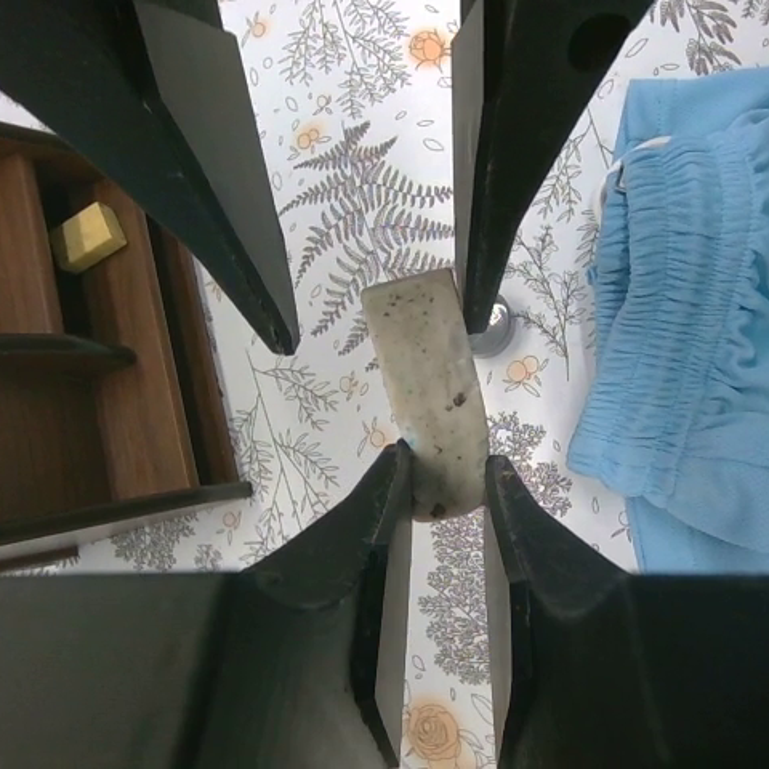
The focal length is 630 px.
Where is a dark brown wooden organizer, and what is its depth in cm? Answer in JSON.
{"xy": [90, 428], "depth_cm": 30.9}
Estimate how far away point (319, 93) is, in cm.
35.1
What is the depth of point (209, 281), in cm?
35.9
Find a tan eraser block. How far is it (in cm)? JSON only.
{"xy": [90, 236], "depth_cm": 31.1}
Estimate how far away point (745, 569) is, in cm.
26.8
